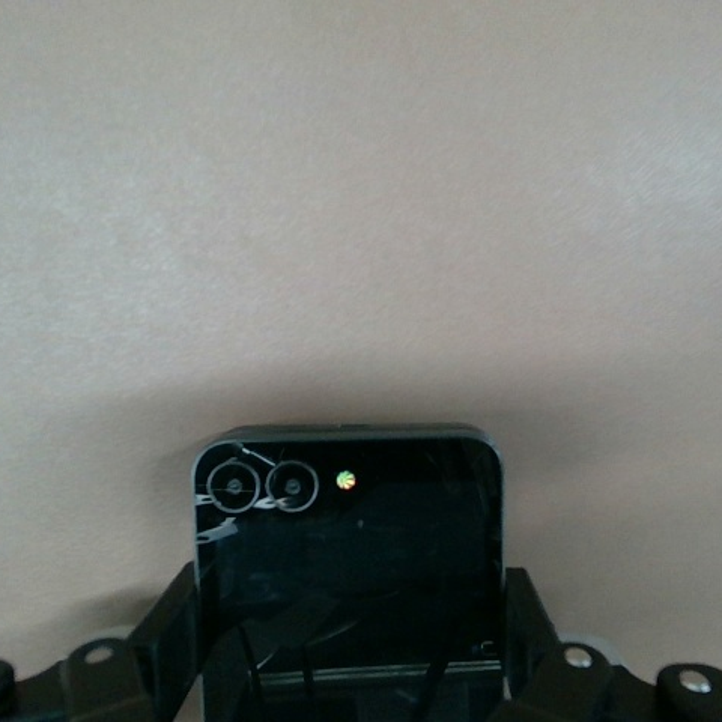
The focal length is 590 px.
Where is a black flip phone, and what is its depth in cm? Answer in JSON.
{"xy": [352, 572], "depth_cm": 13.6}
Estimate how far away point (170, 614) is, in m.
0.127
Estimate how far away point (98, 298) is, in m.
0.142
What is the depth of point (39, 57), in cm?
13.7
